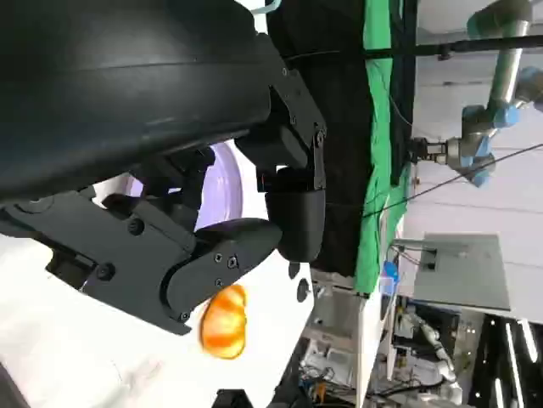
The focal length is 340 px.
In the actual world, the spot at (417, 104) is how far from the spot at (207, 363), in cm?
171.4cm
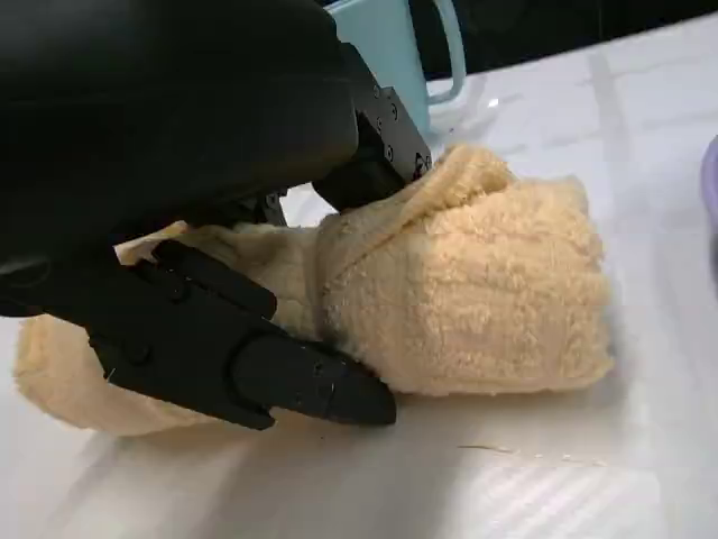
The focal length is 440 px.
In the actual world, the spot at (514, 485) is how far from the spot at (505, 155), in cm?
19.4cm
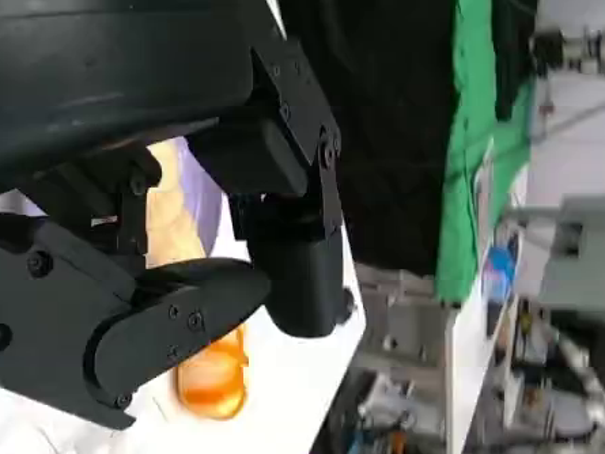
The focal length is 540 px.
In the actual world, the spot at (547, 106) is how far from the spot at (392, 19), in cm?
92.4cm
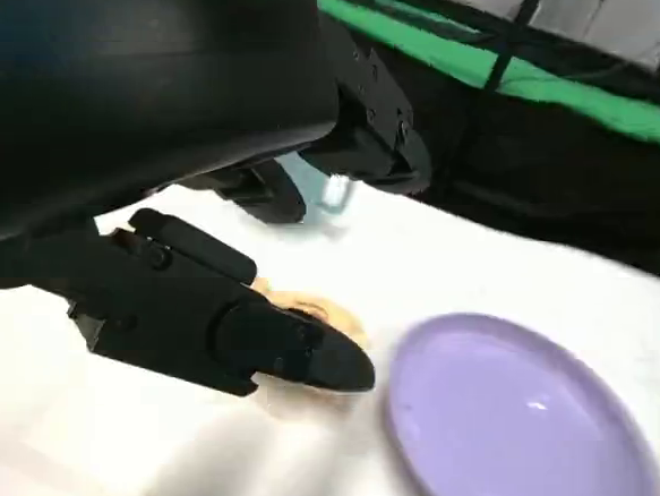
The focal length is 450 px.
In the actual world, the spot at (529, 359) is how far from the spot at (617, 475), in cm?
10.3cm
